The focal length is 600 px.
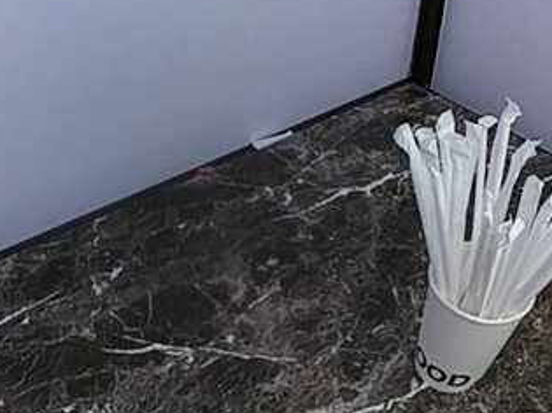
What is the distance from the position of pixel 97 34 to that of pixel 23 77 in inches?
3.47

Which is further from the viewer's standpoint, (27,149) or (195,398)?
(27,149)

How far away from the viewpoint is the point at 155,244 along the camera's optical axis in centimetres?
62.4

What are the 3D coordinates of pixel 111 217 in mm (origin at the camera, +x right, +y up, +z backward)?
(-183, -13, -652)

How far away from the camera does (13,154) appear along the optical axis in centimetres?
57.3

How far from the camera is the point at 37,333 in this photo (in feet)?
1.696

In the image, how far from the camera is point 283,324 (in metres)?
0.549

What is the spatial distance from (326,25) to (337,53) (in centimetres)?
5.6

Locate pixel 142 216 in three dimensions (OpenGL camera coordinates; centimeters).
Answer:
(-14.8, -1.1, -65.8)

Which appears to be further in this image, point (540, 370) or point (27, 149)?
point (27, 149)

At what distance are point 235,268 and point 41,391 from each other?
0.746ft

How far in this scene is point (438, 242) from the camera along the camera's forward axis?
41.0 cm

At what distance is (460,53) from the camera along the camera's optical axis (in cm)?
94.5

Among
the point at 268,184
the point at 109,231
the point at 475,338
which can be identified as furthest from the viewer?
the point at 268,184

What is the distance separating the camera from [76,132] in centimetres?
61.3

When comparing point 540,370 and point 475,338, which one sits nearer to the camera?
point 475,338

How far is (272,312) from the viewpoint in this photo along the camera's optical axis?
56.0 cm

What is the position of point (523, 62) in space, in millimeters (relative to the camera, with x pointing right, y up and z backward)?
(386, 215, -860)

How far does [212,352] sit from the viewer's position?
20.46 inches

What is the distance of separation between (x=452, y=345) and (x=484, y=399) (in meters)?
0.086

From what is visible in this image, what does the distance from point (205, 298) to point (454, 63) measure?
2.067ft

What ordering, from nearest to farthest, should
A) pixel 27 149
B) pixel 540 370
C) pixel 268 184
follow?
pixel 540 370
pixel 27 149
pixel 268 184

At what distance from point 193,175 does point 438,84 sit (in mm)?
508
